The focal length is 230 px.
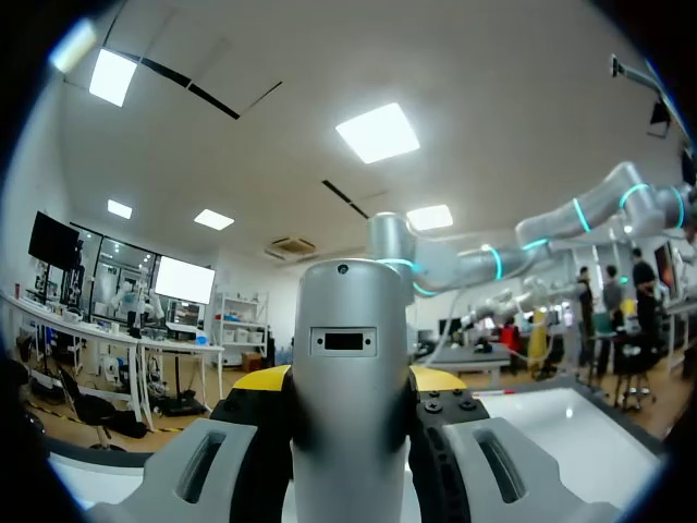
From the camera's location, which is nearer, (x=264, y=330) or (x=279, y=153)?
(x=279, y=153)

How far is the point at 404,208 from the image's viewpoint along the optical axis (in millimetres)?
3193

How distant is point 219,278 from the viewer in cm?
425.2

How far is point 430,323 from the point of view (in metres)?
4.523

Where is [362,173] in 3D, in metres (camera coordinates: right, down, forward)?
(0.091, -1.101, 2.489)

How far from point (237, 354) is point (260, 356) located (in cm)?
54.2

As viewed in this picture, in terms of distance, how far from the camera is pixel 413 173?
2.439 meters

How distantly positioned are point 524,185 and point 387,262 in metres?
3.082

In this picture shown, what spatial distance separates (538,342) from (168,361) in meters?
6.199

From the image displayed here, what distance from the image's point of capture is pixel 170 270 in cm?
164.1

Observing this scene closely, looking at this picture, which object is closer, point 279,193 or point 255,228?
point 279,193

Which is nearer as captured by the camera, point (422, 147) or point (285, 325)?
point (422, 147)

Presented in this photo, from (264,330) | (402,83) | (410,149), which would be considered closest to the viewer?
(402,83)

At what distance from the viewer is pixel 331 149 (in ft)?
6.897

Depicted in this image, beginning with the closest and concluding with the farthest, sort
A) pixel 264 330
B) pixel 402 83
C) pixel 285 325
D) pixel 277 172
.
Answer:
pixel 402 83 < pixel 277 172 < pixel 264 330 < pixel 285 325

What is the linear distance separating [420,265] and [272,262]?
5346mm

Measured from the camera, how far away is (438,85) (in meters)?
1.286

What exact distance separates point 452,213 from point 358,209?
4.650 ft

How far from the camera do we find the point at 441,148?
2.002m

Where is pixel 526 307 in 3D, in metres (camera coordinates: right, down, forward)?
(1.148, 0.253, 1.212)

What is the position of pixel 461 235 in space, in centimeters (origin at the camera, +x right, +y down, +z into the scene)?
(191.2, -60.6, 378.8)

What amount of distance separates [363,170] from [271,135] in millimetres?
1076

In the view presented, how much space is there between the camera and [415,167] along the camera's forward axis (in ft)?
7.614
